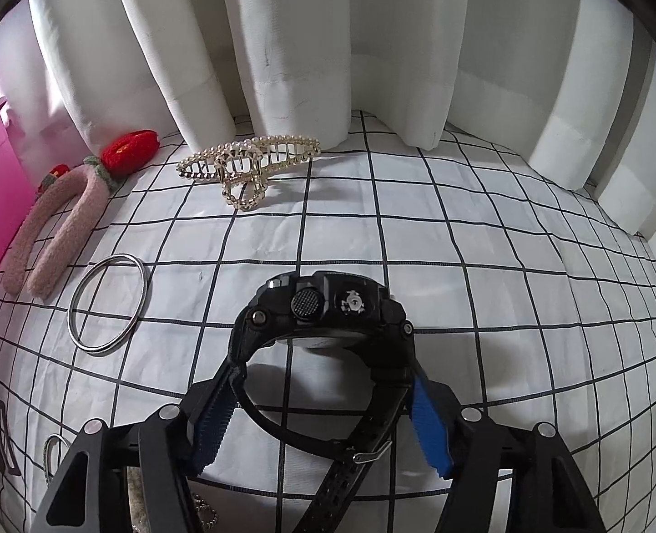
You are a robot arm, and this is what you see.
**Question:** depth of the watch at <319, 318>
Roughly is fine. Answer in a sentence.
**Answer:** From the viewpoint of this photo, the watch at <319, 318> is 8 cm away.

**Question:** Camera-to-surface at <299, 491> range? Roughly is fine. Answer in a sentence.
**Answer:** The surface at <299, 491> lies at roughly 9 cm from the camera.

**Question:** Which one is closer up, the surface at <108, 363> or the surface at <398, 181>? Answer in a sentence.
**Answer:** Comparing the surface at <108, 363> with the surface at <398, 181>, the nearer to the camera is the surface at <108, 363>.

